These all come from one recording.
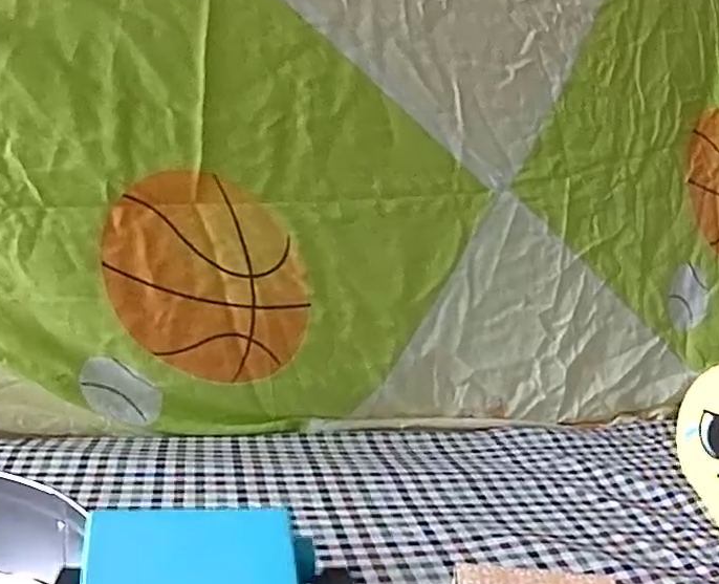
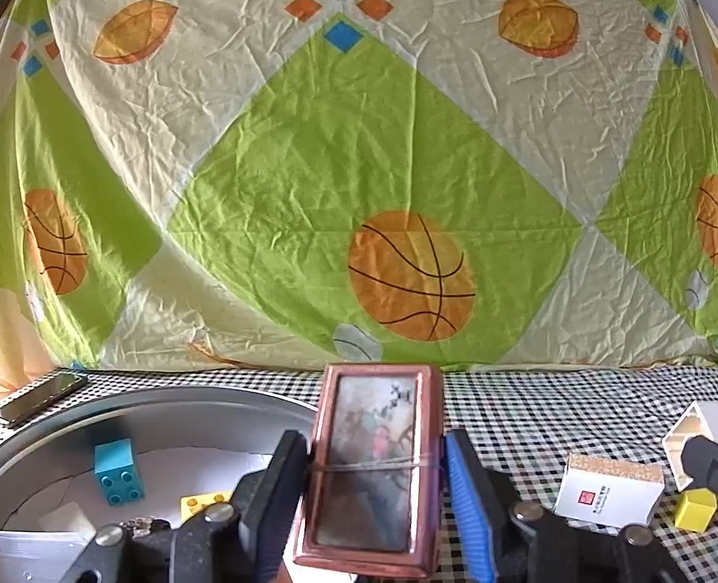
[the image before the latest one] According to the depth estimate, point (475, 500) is 42 centimeters from the camera.
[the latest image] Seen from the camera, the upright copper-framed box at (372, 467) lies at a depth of 11 centimeters.
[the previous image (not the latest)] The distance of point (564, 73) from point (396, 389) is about 32 centimeters.
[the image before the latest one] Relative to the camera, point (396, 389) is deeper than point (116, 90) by 12 centimeters.
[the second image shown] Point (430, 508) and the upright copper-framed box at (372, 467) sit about 2 centimeters from each other.
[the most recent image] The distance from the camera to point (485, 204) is 44 centimeters.
